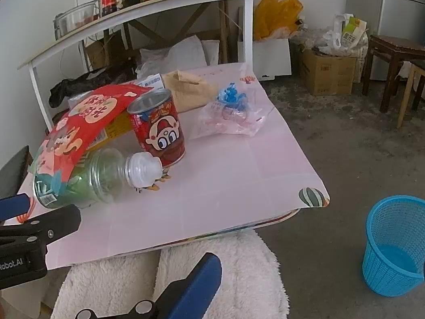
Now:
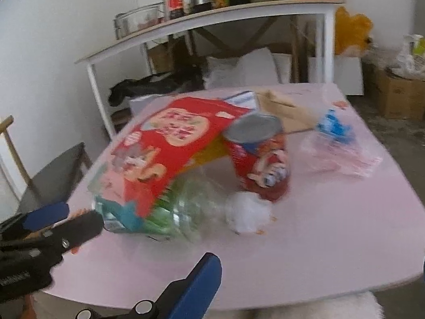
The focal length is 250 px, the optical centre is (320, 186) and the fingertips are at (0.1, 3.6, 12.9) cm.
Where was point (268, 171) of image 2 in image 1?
[161, 135]
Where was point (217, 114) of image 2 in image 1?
[125, 94]
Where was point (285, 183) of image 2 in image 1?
[180, 147]
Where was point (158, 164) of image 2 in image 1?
[77, 139]
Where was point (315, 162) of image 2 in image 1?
[208, 127]
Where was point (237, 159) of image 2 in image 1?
[136, 128]
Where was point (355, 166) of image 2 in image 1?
[240, 126]
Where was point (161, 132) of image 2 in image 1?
[82, 115]
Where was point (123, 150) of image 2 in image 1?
[55, 134]
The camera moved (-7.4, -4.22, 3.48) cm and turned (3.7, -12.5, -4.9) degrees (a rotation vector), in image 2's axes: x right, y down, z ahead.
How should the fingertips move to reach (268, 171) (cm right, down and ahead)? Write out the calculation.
Same point in image 1: (161, 135)
Lens distortion: too large to triangulate
Depth: about 25.9 cm
Right of the camera = (x - centre x) * depth / focal length = (268 - 320) * 25.9 / 250 = -5.4 cm
Down from the camera = (y - centre y) * depth / focal length = (171 - 186) * 25.9 / 250 = -1.6 cm
Offset = (right, down, depth) - fingertips = (-5.4, -1.6, 25.9) - (0.1, 3.6, 12.9) = (-5.5, -5.2, 13.0) cm
Between the fingers? no
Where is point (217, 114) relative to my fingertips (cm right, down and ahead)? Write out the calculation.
Same point in image 1: (125, 94)
Lens distortion: too large to triangulate
Depth: about 26.9 cm
Right of the camera: about -12.2 cm
Down from the camera: about -8.5 cm
Offset = (right, down, depth) - fingertips = (-12.2, -8.5, 26.9) - (0.1, 3.6, 12.9) = (-12.3, -12.1, 14.0) cm
Between the fingers? no
